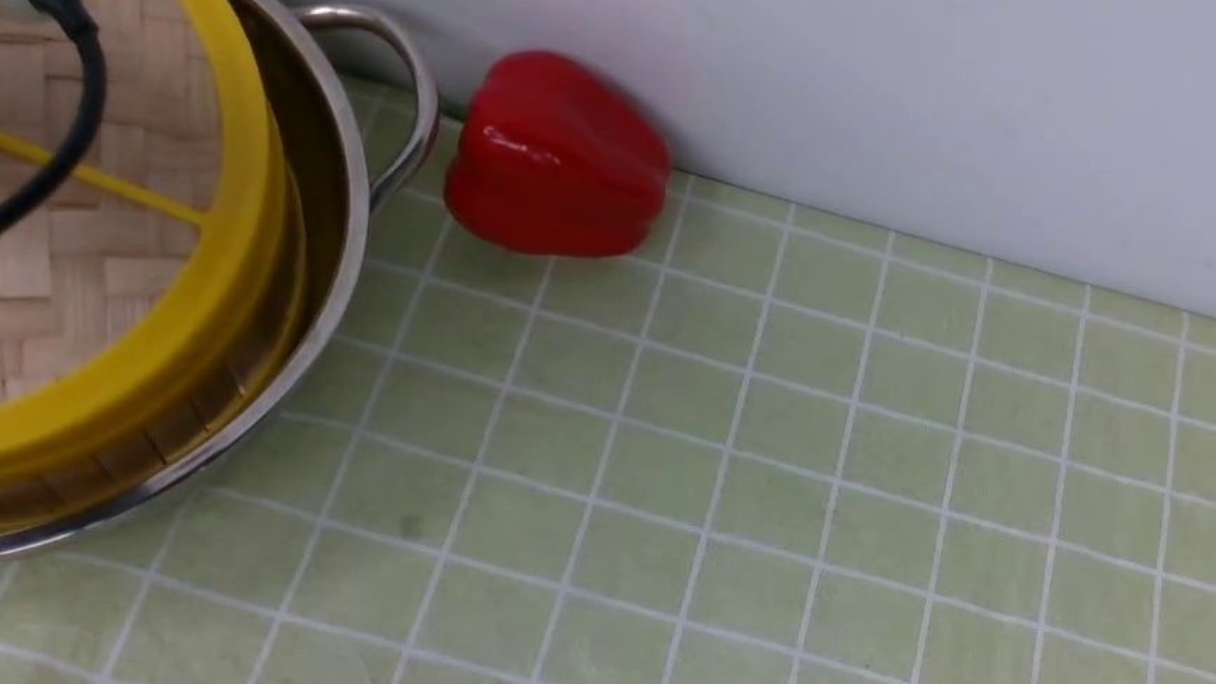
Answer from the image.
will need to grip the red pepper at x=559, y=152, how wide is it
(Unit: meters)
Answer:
0.087 m.
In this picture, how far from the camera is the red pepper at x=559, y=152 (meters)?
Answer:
0.508 m.
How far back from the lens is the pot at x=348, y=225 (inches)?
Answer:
18.3 in.
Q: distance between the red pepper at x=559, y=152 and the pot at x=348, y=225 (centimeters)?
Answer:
9.1 cm.
